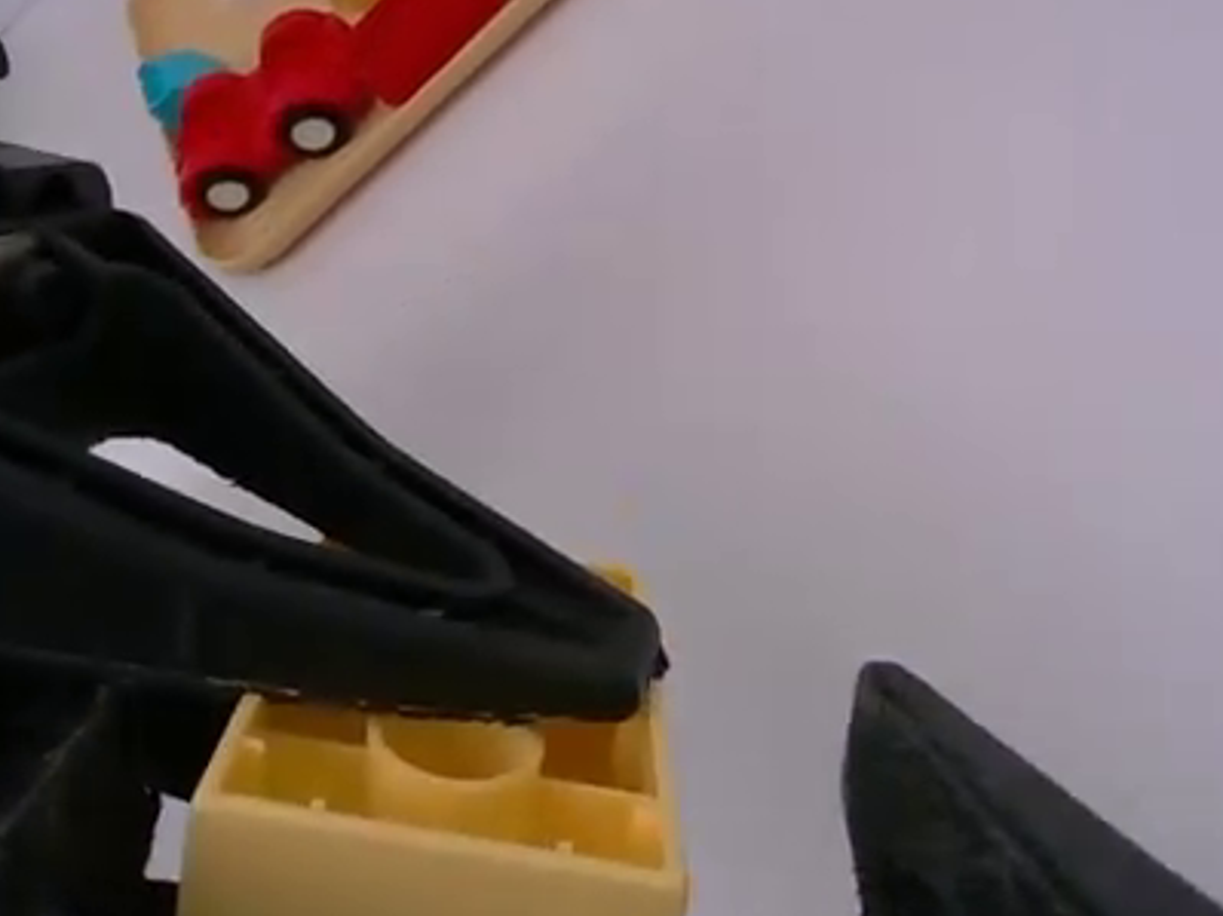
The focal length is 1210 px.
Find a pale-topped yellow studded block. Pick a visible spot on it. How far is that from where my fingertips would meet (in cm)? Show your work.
Where the fingertips would meet: at (496, 736), depth ≈ 9.5 cm
Pale-topped yellow studded block: at (384, 865), depth ≈ 7.8 cm
Ahead = object depth - fingertip depth = 7.8 - 9.5 = -1.7 cm
Right of the fingertips ≈ -0.7 cm
Down from the fingertips ≈ 0.2 cm
Distance = sqrt(ahead^2 + right^2 + down^2) = sqrt((-1.7)^2 + (-0.7)^2 + 0.2^2) = 1.8 cm
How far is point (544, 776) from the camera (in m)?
0.091
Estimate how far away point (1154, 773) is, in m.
0.236
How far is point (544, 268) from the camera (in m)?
0.397
